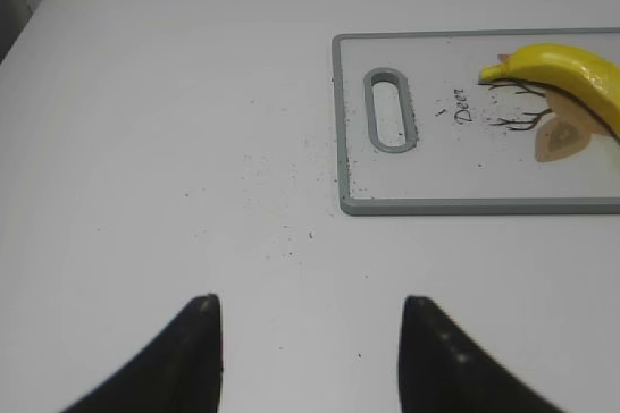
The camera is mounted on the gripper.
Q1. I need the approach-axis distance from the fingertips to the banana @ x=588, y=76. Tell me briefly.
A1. 376 millimeters or so.

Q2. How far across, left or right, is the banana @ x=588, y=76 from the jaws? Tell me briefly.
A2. It's 237 millimeters to the right.

